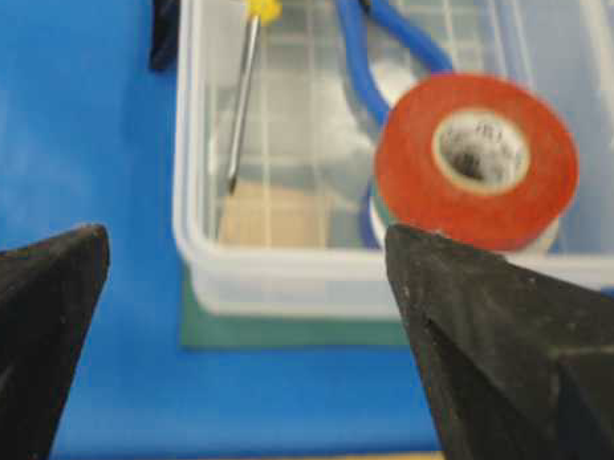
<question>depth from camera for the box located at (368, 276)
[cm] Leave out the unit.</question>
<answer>30.8</answer>
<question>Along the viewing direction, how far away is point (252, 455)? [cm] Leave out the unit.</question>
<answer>34.5</answer>
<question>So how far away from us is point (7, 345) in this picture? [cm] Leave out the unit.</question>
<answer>10.6</answer>
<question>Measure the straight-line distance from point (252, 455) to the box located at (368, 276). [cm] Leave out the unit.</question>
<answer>9.3</answer>
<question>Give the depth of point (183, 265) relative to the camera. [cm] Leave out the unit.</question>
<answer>37.5</answer>
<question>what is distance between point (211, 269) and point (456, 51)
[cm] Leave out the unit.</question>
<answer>21.4</answer>
